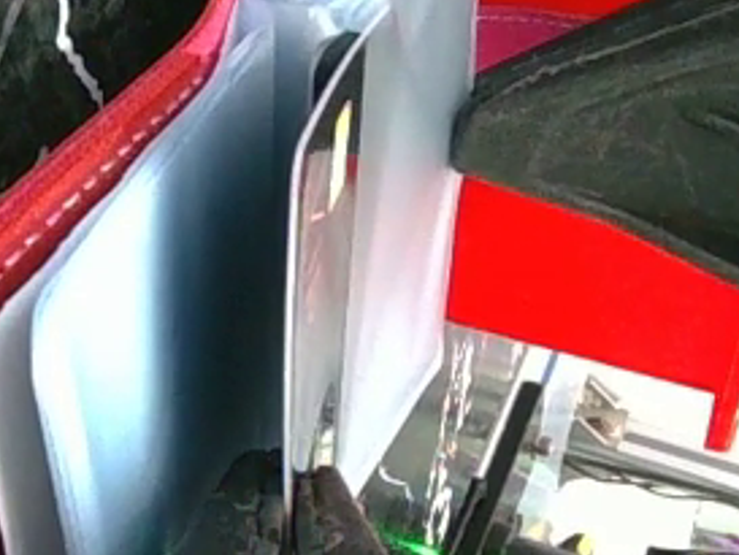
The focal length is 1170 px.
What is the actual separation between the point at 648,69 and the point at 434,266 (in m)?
0.05

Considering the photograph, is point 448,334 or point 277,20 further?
point 448,334

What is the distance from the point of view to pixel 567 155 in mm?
189

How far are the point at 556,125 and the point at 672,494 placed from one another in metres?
0.71

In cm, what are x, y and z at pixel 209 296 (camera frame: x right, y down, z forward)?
(-1.7, 0.2, 12.4)

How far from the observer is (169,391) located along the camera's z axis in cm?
11.8

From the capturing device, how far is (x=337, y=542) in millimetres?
108

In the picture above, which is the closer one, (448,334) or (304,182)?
(304,182)

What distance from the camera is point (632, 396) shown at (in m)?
0.84

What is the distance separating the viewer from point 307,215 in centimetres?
13.2

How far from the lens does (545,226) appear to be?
269mm

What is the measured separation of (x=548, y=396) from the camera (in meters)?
0.62

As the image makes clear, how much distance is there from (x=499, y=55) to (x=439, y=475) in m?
0.20

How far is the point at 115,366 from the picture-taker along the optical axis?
105 millimetres

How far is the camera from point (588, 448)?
2.788ft

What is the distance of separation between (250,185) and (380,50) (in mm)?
31

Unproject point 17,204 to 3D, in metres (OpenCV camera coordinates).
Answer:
(-0.029, -0.006, 0.094)

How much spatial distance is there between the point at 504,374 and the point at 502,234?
0.668ft

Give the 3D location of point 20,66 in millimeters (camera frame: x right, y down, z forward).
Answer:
(-33, -20, 111)
